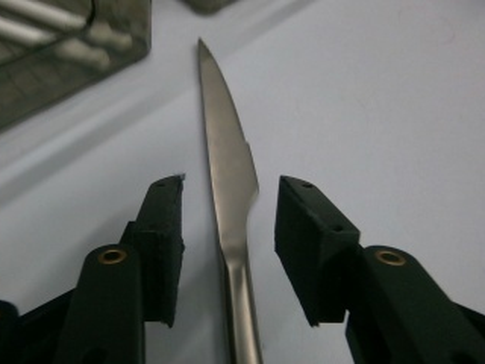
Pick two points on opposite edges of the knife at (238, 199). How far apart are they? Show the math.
Real span ~ 1.8 cm
Endpoints: (214, 202), (255, 198)
Apparent span = sqrt((255 - 214)**2 + (202 - 198)**2) = 41 px
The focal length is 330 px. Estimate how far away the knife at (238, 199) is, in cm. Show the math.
Distance = focal length * real span / apparent span = 330 * 1.8 / 41 = 14.5 cm
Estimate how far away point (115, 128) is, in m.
0.154
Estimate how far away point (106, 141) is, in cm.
15.0
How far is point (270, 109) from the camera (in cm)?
17.1
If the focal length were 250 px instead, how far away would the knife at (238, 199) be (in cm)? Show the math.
Distance = focal length * real span / apparent span = 250 * 1.8 / 41 = 11.0 cm
